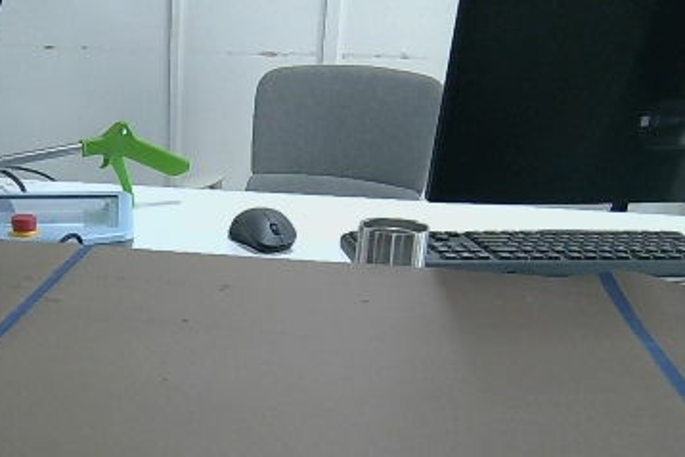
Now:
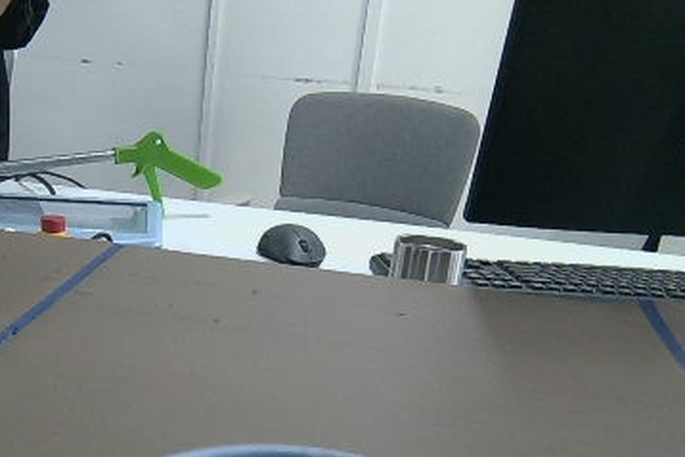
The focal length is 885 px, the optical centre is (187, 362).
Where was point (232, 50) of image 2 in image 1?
[195, 28]
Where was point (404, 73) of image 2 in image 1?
[369, 41]
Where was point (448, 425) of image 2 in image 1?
[411, 414]
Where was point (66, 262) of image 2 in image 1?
[36, 269]
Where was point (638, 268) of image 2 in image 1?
[604, 231]
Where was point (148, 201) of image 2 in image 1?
[118, 192]
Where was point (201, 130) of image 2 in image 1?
[170, 111]
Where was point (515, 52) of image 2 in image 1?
[465, 33]
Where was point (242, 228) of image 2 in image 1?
[212, 214]
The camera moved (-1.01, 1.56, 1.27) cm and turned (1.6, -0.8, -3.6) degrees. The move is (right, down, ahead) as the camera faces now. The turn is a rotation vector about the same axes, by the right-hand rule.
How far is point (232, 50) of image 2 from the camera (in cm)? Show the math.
Match in image 1: (195, 28)
Lens distortion: small
With the camera's turn undone = (195, 28) rotated by (-1.6, 0.8, 3.6) degrees = (227, 57)
Disparity in y = 57 - 50 = 7 px, too small to triangulate
Depth by eye ≈ 246.3 cm
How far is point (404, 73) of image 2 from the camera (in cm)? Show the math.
Match in image 1: (369, 41)
Lens distortion: small
With the camera's turn undone = (369, 41) rotated by (-1.6, 0.8, 3.6) degrees = (399, 80)
Disparity in y = 80 - 73 = 7 px, too small to triangulate
Depth by eye ≈ 240.6 cm
